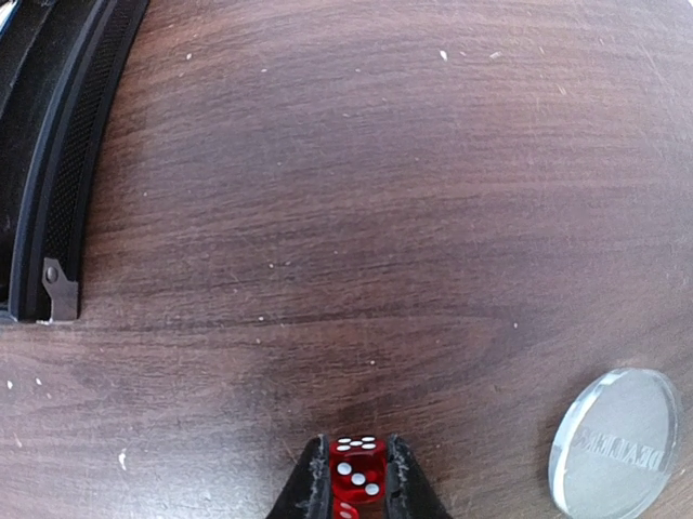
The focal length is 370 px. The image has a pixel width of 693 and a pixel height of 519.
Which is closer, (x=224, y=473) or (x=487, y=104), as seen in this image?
(x=224, y=473)

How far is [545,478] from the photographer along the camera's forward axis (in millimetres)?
98

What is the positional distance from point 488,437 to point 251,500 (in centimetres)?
7.9

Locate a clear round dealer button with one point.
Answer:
(614,440)

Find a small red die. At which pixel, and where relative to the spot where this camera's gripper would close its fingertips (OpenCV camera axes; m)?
[358, 476], offset (0.000, 0.006, -0.003)

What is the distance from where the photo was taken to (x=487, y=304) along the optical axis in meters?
0.11

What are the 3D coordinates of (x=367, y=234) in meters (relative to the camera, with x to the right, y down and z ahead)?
(0.005, -0.007, 0.115)

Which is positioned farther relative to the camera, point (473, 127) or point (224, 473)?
point (473, 127)

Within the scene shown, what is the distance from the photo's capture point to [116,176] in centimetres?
11.9

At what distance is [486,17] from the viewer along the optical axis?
5.31 inches

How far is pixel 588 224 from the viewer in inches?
4.55

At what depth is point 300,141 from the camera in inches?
4.77

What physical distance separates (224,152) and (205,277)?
0.04m

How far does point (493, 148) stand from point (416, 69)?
0.04m

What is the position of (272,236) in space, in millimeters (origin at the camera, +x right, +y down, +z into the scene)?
(-25, -7, 114)

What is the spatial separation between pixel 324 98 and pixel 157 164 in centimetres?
6.6

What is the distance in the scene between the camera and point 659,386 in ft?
0.33

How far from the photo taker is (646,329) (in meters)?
0.11
